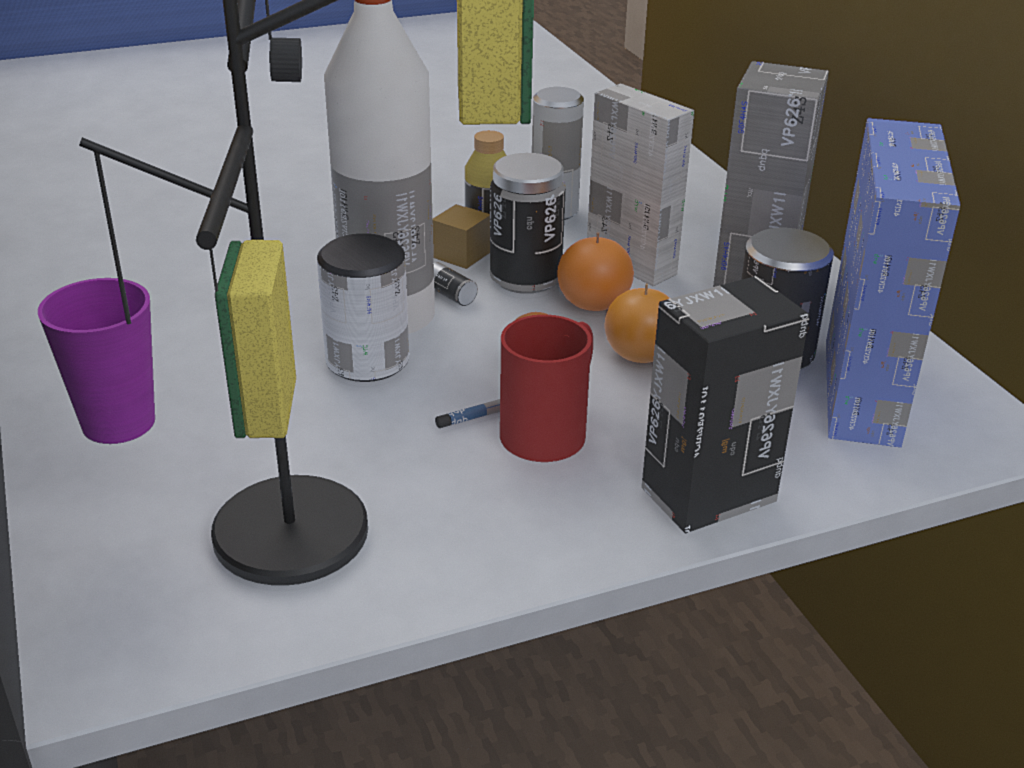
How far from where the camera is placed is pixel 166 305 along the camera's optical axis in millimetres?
1162

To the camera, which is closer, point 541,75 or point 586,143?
point 586,143

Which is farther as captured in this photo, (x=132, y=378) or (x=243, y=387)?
(x=132, y=378)

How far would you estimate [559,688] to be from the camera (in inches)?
72.23

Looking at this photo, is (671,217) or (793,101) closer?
(793,101)

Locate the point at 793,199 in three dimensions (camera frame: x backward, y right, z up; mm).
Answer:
(-1116, 257, 169)

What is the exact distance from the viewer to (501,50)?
25.38 inches

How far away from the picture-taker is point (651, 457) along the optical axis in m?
0.916

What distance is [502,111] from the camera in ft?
2.178

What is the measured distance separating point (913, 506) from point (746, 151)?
0.363 m

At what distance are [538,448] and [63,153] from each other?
0.807 metres

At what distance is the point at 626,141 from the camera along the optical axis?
1.156m

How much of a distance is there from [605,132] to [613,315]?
210mm

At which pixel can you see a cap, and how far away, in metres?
(285, 59), 0.851 metres

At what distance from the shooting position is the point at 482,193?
123.8cm

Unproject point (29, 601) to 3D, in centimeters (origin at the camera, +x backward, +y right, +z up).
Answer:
(-83.3, -32.9, -14.8)

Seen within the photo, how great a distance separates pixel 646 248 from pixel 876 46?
0.544 m

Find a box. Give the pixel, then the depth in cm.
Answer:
[721, 400], 84.2 cm

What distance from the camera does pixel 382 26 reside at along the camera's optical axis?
98.7 centimetres
